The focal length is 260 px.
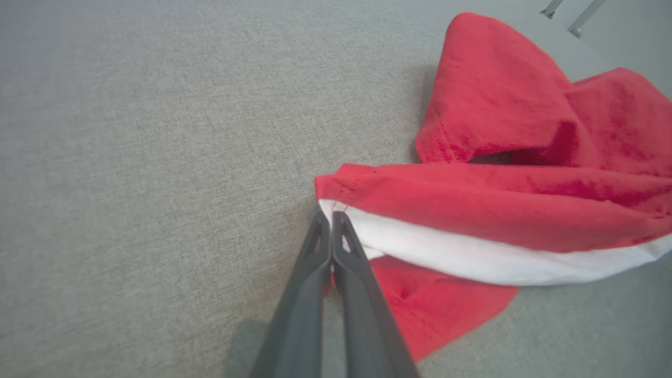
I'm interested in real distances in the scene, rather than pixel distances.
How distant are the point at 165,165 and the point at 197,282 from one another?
0.203 ft

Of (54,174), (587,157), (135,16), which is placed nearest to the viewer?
(54,174)

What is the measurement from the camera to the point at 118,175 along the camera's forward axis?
118 mm

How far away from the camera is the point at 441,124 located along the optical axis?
6.14 inches

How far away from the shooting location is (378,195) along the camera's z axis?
11.4cm

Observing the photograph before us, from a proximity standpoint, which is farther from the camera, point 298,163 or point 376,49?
point 376,49

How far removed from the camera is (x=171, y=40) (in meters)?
0.173

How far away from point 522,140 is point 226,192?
0.538ft

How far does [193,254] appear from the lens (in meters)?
0.111

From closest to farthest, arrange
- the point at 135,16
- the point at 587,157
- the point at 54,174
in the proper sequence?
the point at 54,174 → the point at 587,157 → the point at 135,16

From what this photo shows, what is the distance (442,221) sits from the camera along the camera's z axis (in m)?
0.121

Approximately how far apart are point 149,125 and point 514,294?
0.219 metres

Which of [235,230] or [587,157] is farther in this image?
[587,157]

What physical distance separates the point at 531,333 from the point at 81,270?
0.221 meters

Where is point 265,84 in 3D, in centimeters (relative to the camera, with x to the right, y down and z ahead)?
(-4.7, -7.8, 16.9)

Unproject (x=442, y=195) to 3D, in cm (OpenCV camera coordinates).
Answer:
(4.6, -0.3, 11.3)

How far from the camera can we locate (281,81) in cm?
17.4

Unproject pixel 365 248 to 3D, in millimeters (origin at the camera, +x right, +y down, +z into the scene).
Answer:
(13, 22, 118)

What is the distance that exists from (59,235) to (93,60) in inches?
4.60

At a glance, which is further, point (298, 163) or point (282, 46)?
point (282, 46)

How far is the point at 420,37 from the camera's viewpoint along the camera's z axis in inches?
10.30

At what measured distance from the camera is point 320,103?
0.172 m

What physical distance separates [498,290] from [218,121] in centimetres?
18.1
